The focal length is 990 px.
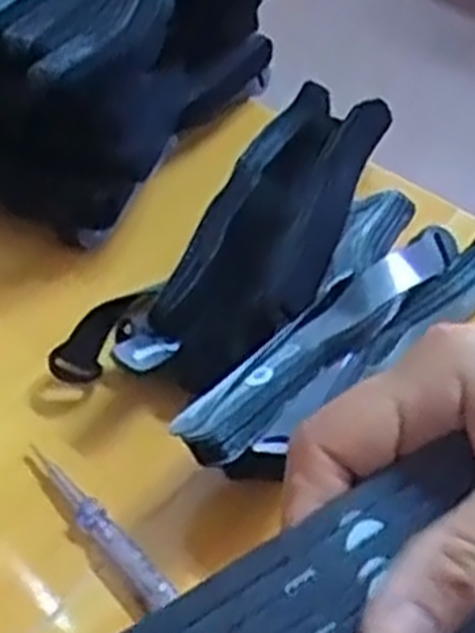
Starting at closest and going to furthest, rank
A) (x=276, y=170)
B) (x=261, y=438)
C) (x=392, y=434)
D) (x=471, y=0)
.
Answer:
(x=392, y=434) < (x=261, y=438) < (x=276, y=170) < (x=471, y=0)

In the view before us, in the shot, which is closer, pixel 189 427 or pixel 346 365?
pixel 189 427

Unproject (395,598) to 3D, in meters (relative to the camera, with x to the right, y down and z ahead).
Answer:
(0.036, 0.065, 0.230)

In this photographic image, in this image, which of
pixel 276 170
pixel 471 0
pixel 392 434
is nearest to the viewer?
pixel 392 434

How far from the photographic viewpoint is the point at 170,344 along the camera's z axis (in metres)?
0.495

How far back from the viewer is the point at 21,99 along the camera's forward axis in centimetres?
51.9

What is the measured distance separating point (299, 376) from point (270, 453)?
0.146 feet

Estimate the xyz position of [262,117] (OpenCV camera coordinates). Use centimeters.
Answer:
(1.6, -13.0, 64.1)

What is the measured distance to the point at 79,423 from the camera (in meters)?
0.498

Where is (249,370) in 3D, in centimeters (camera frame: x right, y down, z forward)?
(0.5, 2.4, 44.2)

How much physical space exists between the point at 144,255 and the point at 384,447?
13.33 inches

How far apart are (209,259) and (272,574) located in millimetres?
285

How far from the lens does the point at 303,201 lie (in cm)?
55.5

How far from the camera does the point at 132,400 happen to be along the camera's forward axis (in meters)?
0.501

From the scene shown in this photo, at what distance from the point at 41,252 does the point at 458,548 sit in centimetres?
37.6

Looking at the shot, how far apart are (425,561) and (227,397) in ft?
0.681

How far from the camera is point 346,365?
1.545 feet

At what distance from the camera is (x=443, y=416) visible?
247 millimetres

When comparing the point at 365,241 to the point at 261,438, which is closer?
the point at 261,438

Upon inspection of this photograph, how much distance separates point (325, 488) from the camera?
0.250 m

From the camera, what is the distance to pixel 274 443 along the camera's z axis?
0.422 metres

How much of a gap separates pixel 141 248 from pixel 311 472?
34.0cm

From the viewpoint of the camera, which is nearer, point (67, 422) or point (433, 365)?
point (433, 365)
